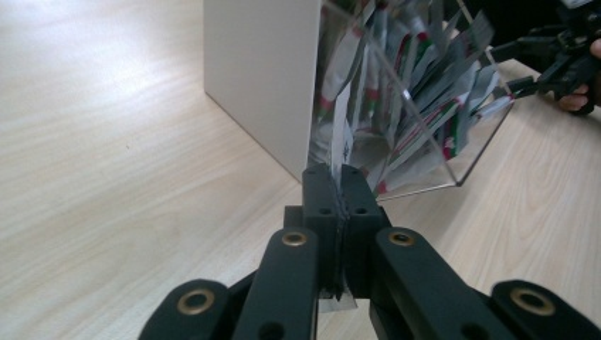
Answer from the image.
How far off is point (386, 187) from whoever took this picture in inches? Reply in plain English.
Its depth is about 7 inches.
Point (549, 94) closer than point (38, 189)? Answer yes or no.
No
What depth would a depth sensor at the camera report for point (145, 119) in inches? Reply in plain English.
9 inches or so.
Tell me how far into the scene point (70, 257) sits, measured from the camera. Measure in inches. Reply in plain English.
Roughly 6 inches.
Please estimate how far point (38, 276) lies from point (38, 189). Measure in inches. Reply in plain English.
The distance is about 2 inches.
